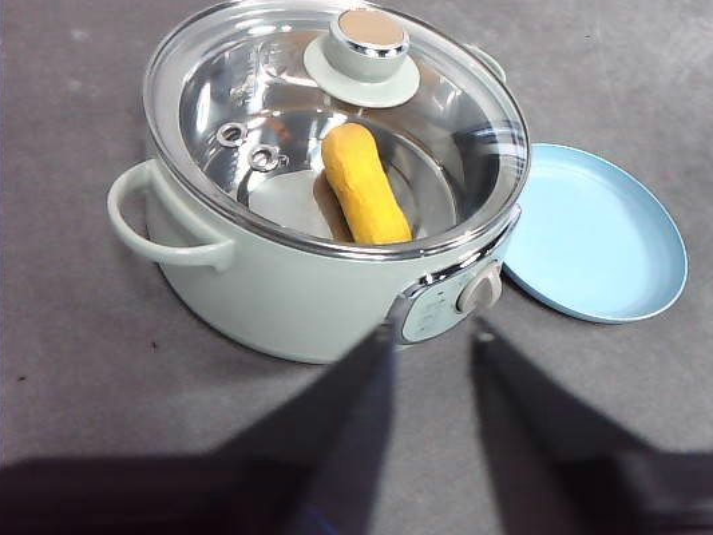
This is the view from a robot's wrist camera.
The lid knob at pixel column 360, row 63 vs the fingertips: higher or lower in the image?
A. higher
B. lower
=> A
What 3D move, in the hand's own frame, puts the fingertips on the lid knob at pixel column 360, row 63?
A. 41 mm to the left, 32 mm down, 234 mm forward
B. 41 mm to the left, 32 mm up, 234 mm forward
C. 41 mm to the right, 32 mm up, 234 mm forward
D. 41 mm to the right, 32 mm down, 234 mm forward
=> B
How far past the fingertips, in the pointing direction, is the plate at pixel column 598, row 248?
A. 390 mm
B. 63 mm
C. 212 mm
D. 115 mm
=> A
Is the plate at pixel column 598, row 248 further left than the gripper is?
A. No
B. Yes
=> A
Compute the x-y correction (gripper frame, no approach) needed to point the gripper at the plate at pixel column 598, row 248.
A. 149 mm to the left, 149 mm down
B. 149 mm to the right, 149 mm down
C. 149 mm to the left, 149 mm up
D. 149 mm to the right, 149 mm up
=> B
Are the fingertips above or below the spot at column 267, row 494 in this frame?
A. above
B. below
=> A
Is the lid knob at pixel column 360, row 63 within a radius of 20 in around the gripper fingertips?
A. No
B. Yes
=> B
